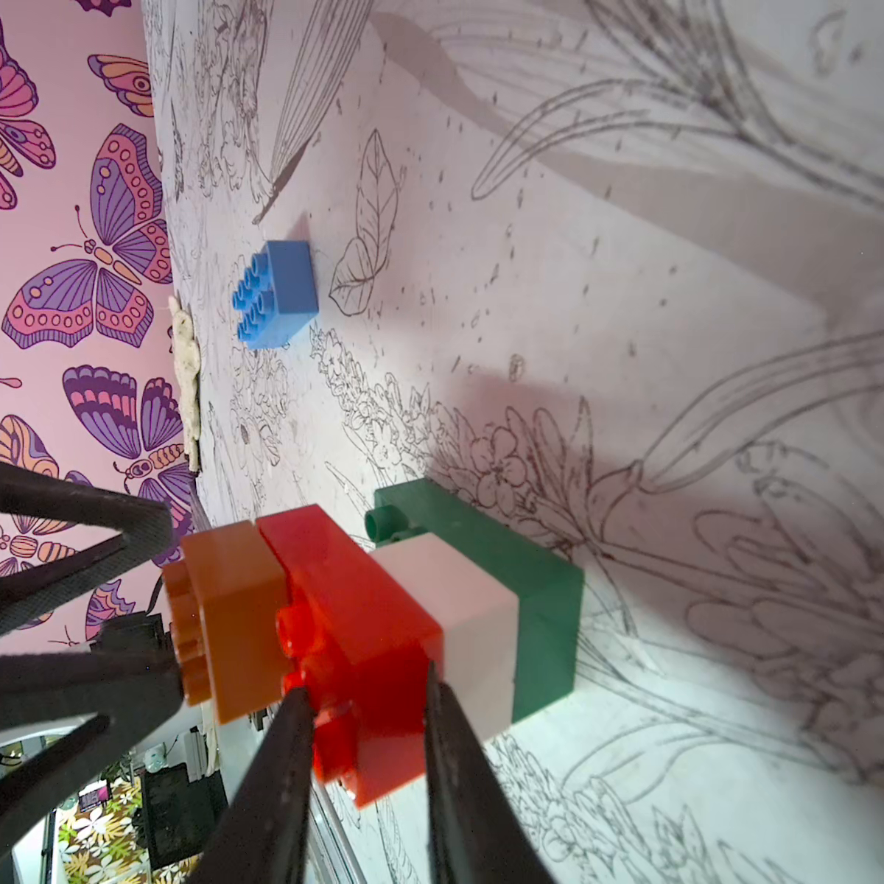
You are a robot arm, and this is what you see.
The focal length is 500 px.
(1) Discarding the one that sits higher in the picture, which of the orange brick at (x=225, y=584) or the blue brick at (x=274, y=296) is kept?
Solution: the orange brick
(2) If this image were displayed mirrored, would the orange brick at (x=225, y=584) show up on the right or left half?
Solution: right
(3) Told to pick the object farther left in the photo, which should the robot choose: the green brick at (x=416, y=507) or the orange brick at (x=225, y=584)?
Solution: the orange brick
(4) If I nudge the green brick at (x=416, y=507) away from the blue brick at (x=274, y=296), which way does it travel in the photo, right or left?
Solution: right
